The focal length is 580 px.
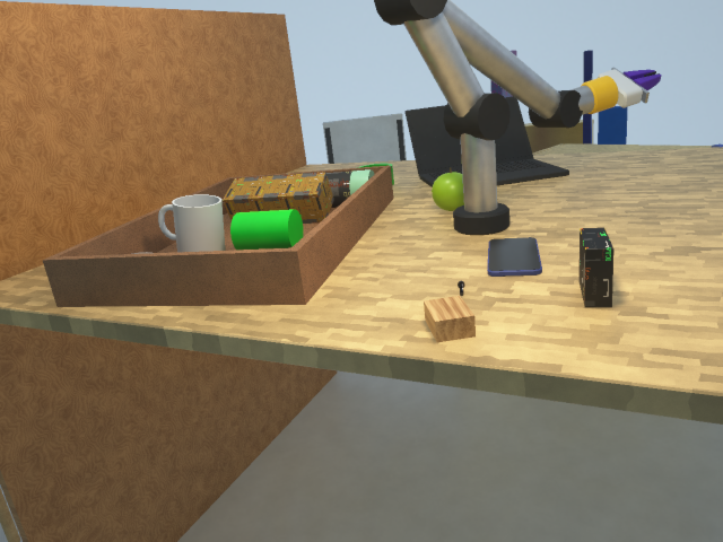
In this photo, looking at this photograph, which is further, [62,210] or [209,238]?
[62,210]

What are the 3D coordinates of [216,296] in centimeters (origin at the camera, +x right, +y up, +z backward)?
(-19.9, -3.5, -79.4)

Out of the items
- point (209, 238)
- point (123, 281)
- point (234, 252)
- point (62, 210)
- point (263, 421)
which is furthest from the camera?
point (263, 421)

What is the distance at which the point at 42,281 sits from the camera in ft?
3.304

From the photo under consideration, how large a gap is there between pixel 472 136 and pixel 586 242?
33.9 cm

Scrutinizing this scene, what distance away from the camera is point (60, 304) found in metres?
0.868

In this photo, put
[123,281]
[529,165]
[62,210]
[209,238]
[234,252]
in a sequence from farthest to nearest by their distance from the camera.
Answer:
[529,165]
[62,210]
[209,238]
[123,281]
[234,252]

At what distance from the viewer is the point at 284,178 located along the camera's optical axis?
3.865ft

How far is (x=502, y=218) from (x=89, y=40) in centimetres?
92.0

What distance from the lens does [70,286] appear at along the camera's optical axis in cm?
85.1

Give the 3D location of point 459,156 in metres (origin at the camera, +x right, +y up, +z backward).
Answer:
(0.253, 0.297, -1.499)

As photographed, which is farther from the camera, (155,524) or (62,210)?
(155,524)

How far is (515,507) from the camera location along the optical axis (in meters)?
1.470

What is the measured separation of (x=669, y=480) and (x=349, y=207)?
116.9 centimetres

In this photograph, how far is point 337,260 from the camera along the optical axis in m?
0.897

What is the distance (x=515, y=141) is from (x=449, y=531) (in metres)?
1.003

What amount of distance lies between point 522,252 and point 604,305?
20.2cm

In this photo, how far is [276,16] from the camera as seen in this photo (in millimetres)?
1775

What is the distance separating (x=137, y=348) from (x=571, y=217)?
990 mm

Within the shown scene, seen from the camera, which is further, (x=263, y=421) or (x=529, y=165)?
(x=263, y=421)

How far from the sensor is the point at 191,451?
1527 mm

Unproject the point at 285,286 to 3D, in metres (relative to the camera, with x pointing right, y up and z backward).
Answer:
(-0.100, -0.020, -0.761)

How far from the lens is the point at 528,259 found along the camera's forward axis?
806mm
